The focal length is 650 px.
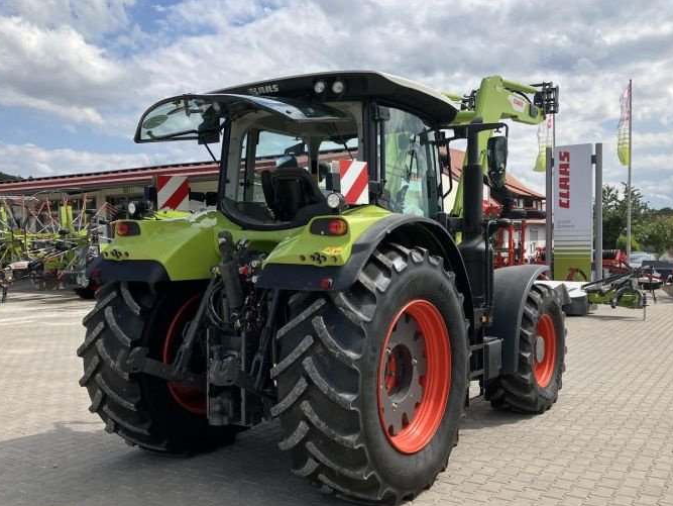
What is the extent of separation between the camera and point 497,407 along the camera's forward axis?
5841 mm

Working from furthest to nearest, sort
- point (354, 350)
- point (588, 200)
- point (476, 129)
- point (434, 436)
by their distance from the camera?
point (588, 200), point (476, 129), point (434, 436), point (354, 350)

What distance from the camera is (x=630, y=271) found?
14.8 meters

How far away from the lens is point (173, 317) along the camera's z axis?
446 centimetres

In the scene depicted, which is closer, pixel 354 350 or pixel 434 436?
pixel 354 350

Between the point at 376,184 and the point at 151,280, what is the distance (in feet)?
5.19

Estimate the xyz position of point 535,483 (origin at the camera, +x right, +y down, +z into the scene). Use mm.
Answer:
(1283, 1484, 4110)

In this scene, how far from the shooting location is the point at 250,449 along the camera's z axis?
492 cm

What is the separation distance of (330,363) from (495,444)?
2.20 meters

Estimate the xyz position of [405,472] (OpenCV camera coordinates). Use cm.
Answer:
(39, 124, 364)

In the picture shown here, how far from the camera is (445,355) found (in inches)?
168

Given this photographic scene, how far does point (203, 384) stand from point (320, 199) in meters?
1.43

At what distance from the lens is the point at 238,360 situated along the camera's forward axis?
12.9 ft

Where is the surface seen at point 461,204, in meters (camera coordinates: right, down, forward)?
(1.08, -0.42, 5.59)

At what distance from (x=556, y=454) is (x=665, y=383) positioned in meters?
3.22

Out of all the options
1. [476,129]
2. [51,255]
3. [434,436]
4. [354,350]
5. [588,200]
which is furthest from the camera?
[51,255]

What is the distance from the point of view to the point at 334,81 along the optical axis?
4276 mm

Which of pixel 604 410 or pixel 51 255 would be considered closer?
pixel 604 410

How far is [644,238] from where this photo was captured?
1664 inches

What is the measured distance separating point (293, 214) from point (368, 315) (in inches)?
51.6

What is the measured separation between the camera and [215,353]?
4082 mm

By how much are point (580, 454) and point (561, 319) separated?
1.85 m
